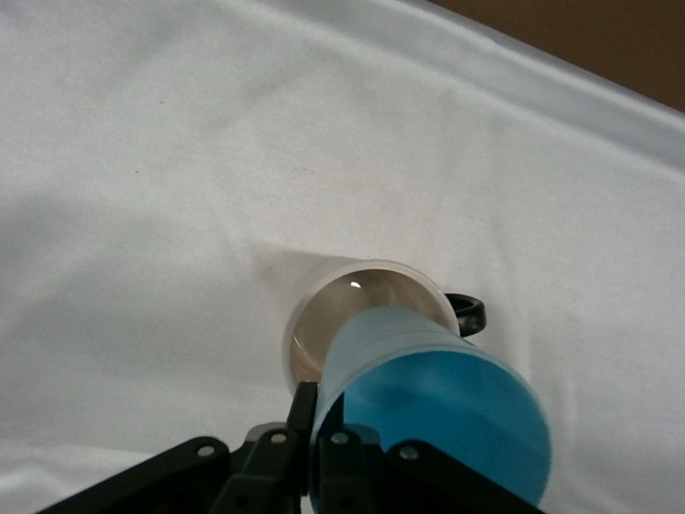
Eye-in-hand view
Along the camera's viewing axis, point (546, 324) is 32.6 cm out.
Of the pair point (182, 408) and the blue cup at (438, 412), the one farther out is point (182, 408).
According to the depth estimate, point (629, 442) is 34.7 cm from the camera.
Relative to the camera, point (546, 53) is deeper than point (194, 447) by 19.4 cm.
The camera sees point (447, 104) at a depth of 30.0 cm.
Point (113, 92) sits 26.1 cm from the camera.
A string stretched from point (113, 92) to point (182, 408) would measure 21.1 cm.
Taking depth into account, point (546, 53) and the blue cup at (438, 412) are 27.4 cm apart.
